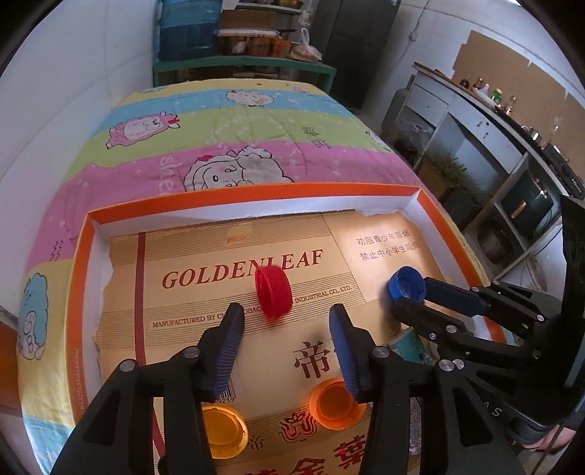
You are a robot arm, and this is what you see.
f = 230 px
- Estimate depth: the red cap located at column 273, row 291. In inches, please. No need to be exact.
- 5 inches
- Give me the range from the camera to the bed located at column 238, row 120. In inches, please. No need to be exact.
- 11 inches
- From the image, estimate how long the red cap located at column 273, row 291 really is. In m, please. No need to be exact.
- 0.03 meters
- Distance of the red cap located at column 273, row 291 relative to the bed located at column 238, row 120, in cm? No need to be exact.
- 27 centimeters
